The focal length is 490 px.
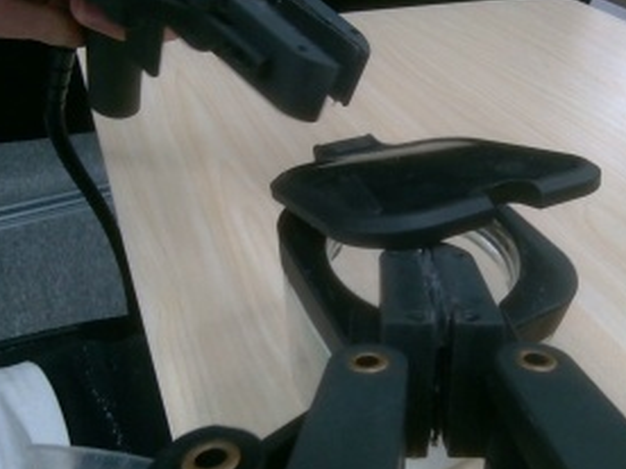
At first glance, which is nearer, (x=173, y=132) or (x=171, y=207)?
(x=171, y=207)

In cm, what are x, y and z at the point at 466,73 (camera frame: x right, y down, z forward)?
(13.9, -14.6, 43.5)

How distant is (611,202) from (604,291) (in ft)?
0.275

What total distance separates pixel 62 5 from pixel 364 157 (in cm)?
14.3

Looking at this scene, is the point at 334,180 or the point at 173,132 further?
the point at 173,132

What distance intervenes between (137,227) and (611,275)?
0.845 ft

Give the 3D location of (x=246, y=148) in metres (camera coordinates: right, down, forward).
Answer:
(-0.044, -0.058, 0.343)

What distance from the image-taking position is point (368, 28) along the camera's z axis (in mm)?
518

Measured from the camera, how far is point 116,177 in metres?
0.318

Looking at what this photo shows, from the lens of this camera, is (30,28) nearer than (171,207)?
Yes

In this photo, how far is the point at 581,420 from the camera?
54 millimetres

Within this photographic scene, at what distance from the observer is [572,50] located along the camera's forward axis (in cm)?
48.2

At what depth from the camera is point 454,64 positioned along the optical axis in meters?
0.449

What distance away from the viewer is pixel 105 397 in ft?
0.989

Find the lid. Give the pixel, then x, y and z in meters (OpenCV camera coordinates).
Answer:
(429, 184), at (0.030, -0.013, 0.124)

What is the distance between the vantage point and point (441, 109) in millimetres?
384

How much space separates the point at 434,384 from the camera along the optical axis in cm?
7.8
